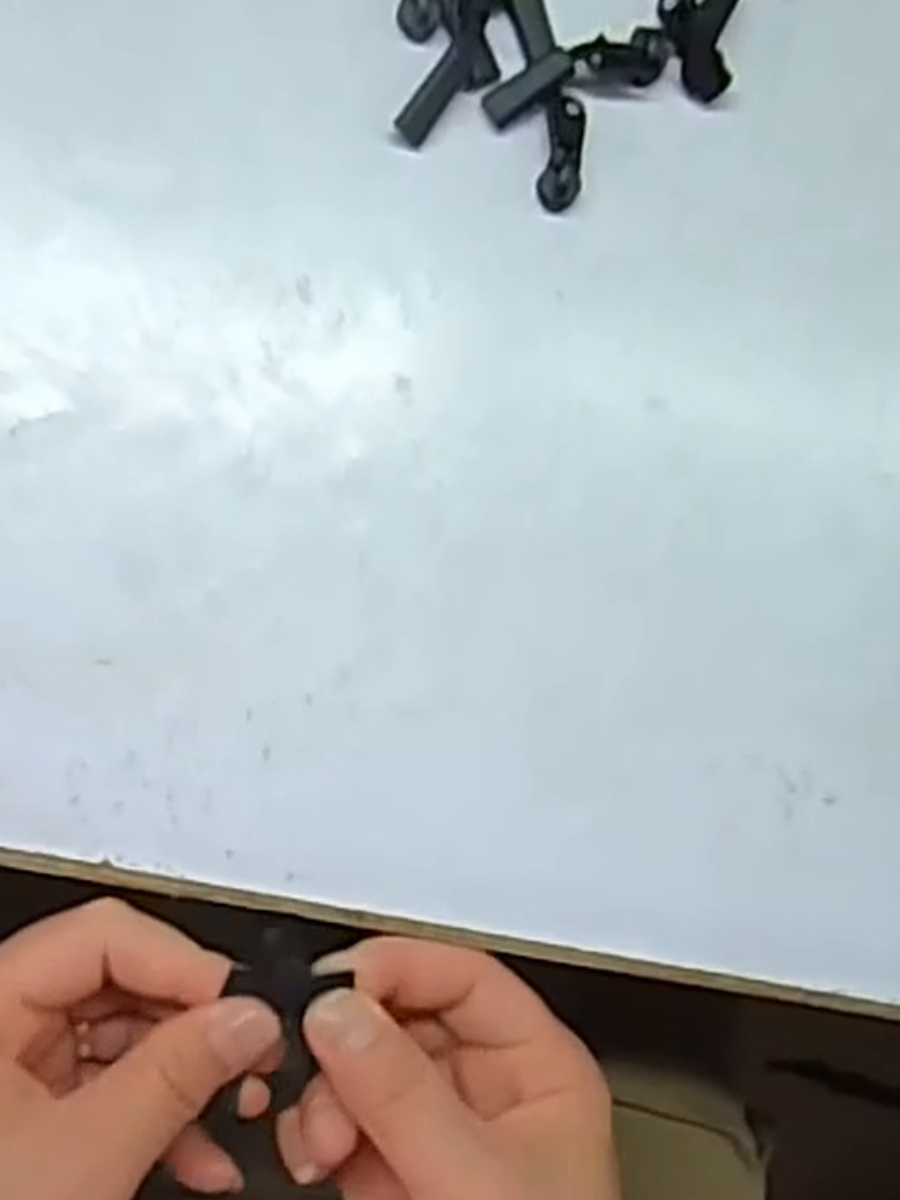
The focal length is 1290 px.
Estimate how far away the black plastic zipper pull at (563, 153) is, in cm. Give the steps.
Edge pixels: (568, 94), (555, 214)
True span ≈ 3.1 cm
Span in pixels = √((568 - 555)² + (214 - 94)²) = 121 px
Distance = focal length × true span / span in pixels = 1290 × 3.1 / 121 = 33.0 cm
